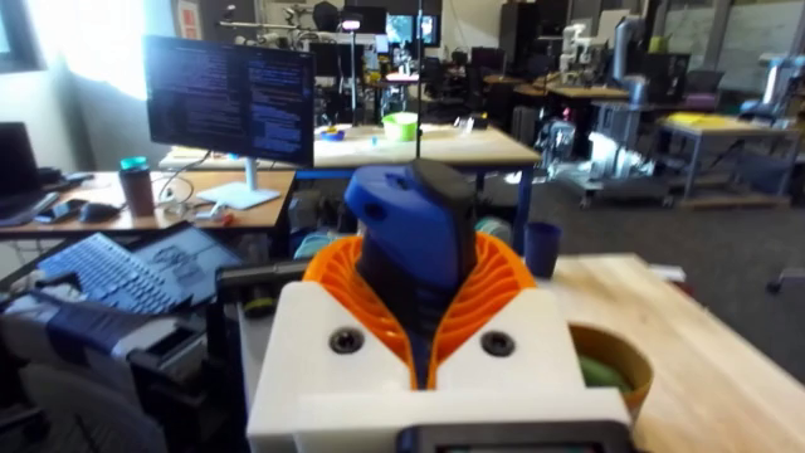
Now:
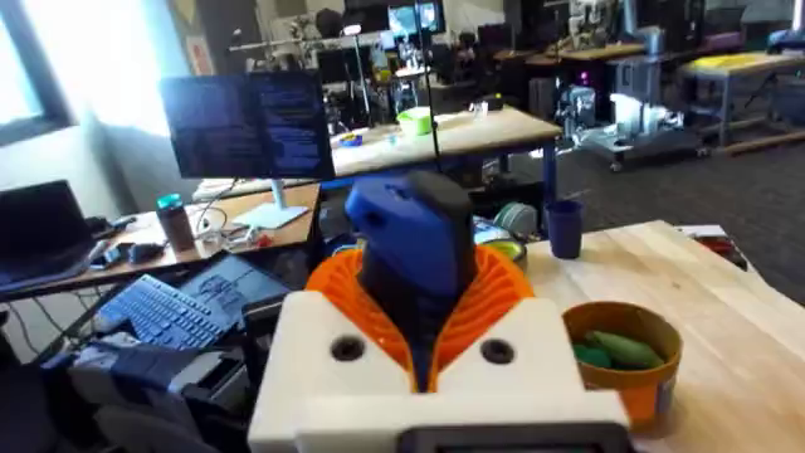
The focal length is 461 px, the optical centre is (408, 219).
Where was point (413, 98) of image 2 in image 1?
[401, 103]
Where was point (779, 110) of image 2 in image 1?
[741, 173]
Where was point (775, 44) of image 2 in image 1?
[746, 113]
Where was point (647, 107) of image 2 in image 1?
[622, 151]
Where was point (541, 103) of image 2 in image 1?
[522, 131]
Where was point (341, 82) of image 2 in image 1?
[330, 76]
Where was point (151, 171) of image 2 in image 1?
[118, 130]
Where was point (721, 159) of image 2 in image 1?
[683, 211]
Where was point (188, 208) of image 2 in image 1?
[152, 174]
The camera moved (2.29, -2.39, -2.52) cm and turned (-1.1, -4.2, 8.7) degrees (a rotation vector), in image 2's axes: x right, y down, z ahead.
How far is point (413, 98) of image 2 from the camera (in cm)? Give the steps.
In image 1: (401, 103)
Lens distortion: small
Corrected for the turn = (401, 103) rotated by (1.1, 4.2, -8.7) degrees = (416, 93)
Parallax in y = 93 − 98 = -5 px, too small to triangulate
Depth by eye ≈ 395.9 cm
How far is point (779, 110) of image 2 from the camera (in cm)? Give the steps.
In image 1: (741, 173)
Lens distortion: small
Corrected for the turn = (741, 173) rotated by (1.1, 4.2, -8.7) degrees = (784, 106)
Parallax in x = 784 − 779 = 5 px, too small to triangulate
Depth by eye ≈ 394.9 cm
